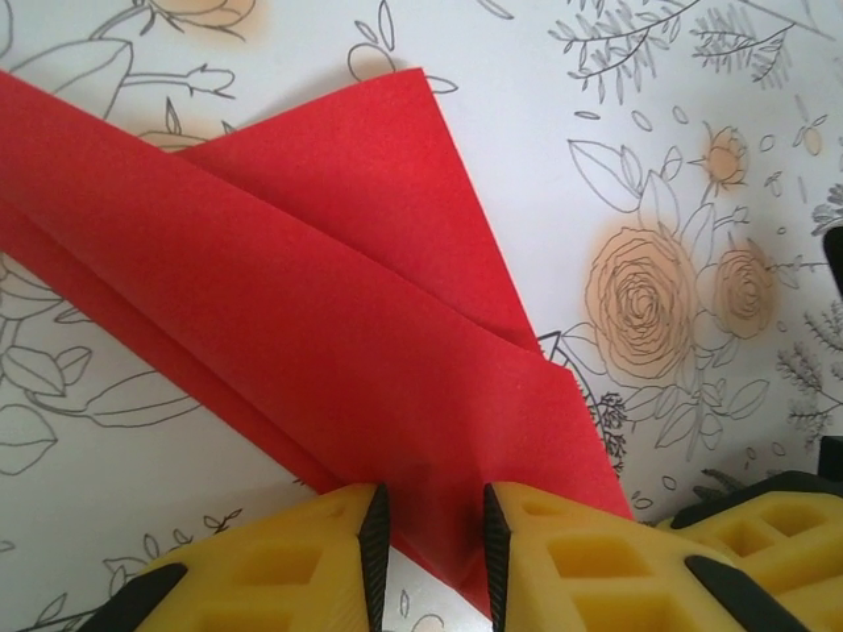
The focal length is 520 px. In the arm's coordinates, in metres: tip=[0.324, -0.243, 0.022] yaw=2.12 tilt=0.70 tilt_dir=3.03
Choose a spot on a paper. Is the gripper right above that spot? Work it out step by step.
Paper: pixel (329, 277)
Spot straight below the gripper: (435, 504)
Gap right in the picture ≈ -0.021 m
Gap up in the picture ≈ 0.041 m
Picture right, in the arm's axes = (cos(yaw), sin(yaw)) = (cos(2.12), sin(2.12)) = (-0.522, 0.853)
Picture up, in the arm's axes = (-sin(yaw), cos(yaw)) = (-0.853, -0.522)
Move = gap right × picture right + gap up × picture up = -0.021 × (-0.522, 0.853) + 0.041 × (-0.853, -0.522) = (-0.024, -0.039) m
New position = tip + move = (0.324, -0.243) + (-0.024, -0.039) = (0.300, -0.282) m
Length of the move = √((-0.024)² + (-0.039)²) = 0.046 m
Lined up (within 0.02 m)? 0.046 ≥ 0.02, so no
